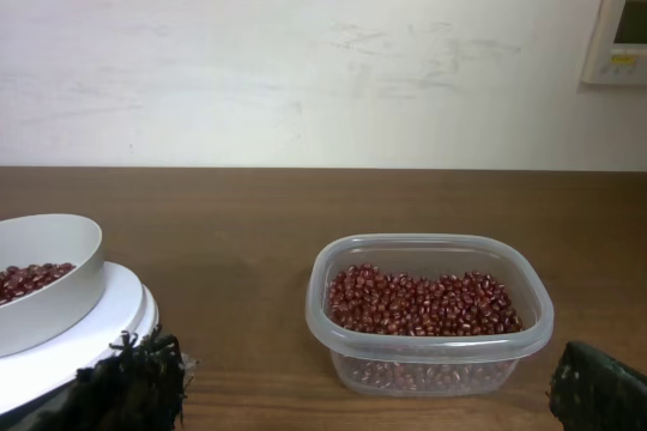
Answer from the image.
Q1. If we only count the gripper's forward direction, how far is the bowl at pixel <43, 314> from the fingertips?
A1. About 5 inches

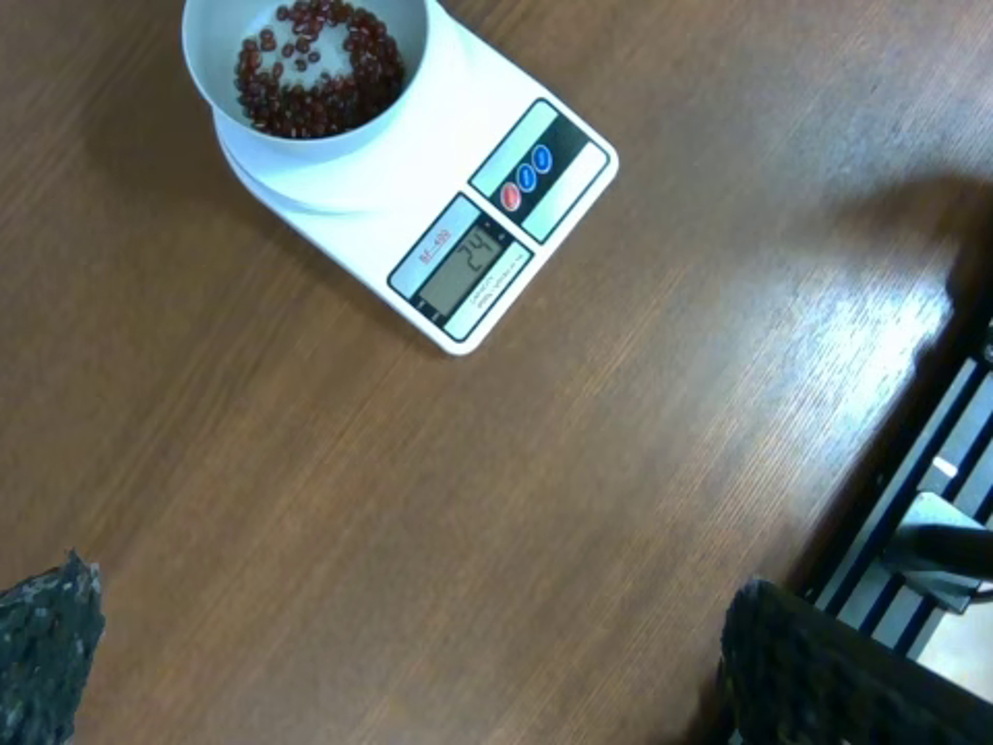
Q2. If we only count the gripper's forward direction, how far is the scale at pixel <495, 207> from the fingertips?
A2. About 12 inches

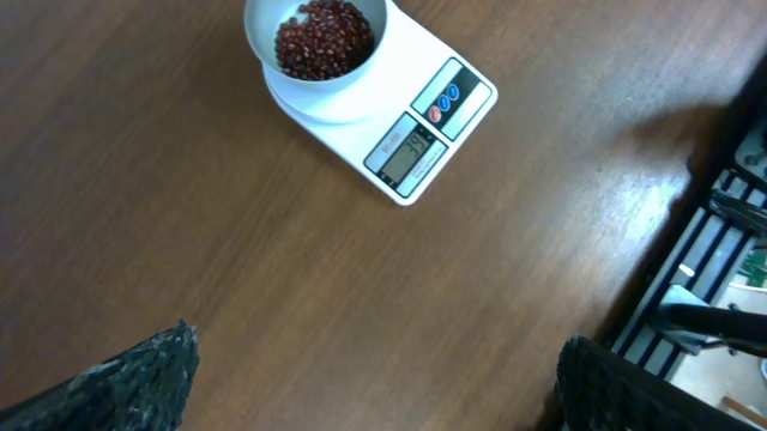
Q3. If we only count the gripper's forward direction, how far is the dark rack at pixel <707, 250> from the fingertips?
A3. About 10 inches

